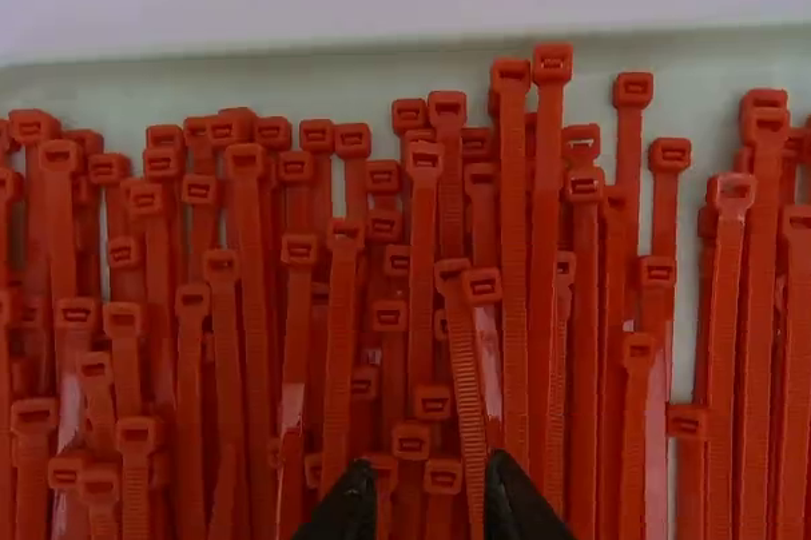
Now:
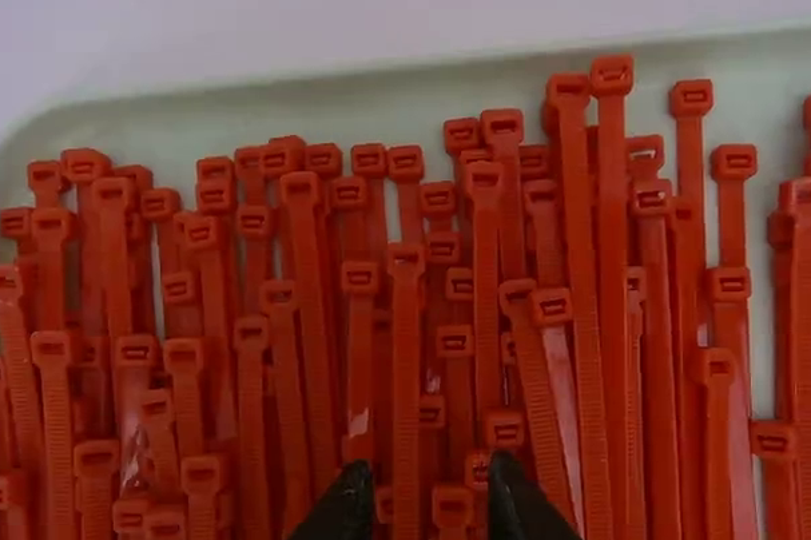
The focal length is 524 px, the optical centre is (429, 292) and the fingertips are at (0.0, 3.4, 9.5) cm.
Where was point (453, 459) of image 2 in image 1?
[383, 429]
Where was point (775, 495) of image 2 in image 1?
[686, 473]
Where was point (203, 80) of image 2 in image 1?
[155, 47]
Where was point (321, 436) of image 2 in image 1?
[257, 403]
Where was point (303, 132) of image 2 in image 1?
[254, 105]
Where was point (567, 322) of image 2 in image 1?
[496, 302]
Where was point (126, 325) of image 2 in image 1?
[69, 287]
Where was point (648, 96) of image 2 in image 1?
[593, 86]
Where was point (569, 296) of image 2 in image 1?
[499, 276]
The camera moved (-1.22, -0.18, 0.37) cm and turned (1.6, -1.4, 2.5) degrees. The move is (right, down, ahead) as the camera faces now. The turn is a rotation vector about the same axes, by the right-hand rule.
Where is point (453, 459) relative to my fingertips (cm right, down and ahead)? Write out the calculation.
In image 1: (383, 429)
Lens distortion: small
Without the rotation = (383, 429) rotated by (-1.6, 1.4, -2.5) degrees = (402, 446)
Parallax in x = 402 - 453 = -51 px
Pixels from centre = 402 - 429 = -27 px
Depth = (focal length * move right - pixels from centre * move ahead) / parallax = (524 * (-1.22) - (-27) * 0.37) / (-51) = (-639.28 - (-9.99)) / (-51) = -629.29 / (-51) = 12.3 cm
Right of the camera = (x - centre x) * depth / focal length = (453 - 429) * 12.3 / 524 = 0.6 cm
Down from the camera = (y - centre y) * depth / focal length = (459 - 292) * 12.3 / 524 = 3.9 cm
Offset = (right, down, depth) - fingertips = (0.6, 3.9, 12.3) - (0.0, 3.4, 9.5) = (0.6, 0.5, 2.8) cm
Is that point where the fingertips would close? no
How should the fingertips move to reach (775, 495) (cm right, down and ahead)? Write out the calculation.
In image 1: (686, 473)
Lens distortion: small
Without the rotation = (686, 473) rotated by (-1.6, 1.4, -2.5) degrees = (713, 480)
Parallax in x = 713 - 775 = -62 px
Pixels from centre = 713 - 429 = 284 px
Depth = (focal length * move right - pixels from centre * move ahead) / parallax = (524 * (-1.22) - 284 * 0.37) / (-62) = (-639.28 - 105.08) / (-62) = -744.36 / (-62) = 12.0 cm
Right of the camera = (x - centre x) * depth / focal length = (775 - 429) * 12.0 / 524 = 7.9 cm
Down from the camera = (y - centre y) * depth / focal length = (495 - 292) * 12.0 / 524 = 4.6 cm
Offset = (right, down, depth) - fingertips = (7.9, 4.6, 12.0) - (0.0, 3.4, 9.5) = (7.9, 1.2, 2.5) cm
Is that point where the fingertips would close? no
